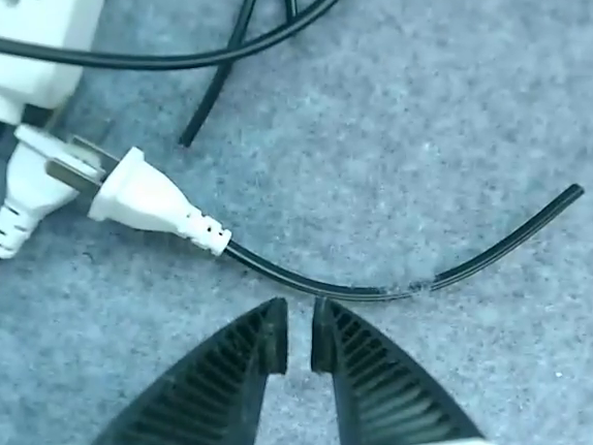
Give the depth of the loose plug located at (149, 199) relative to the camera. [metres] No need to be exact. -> 0.13 m, roughly.
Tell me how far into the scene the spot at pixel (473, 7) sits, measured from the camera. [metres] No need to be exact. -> The camera is 0.15 m from the spot at pixel (473, 7).
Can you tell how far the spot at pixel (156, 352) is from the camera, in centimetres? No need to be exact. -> Somewhere near 15 cm.
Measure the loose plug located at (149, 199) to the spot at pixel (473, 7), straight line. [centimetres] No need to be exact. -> Roughly 11 cm.
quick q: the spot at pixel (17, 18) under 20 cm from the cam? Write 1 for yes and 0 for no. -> 1
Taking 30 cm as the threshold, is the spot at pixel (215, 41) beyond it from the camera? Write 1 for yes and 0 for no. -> 0
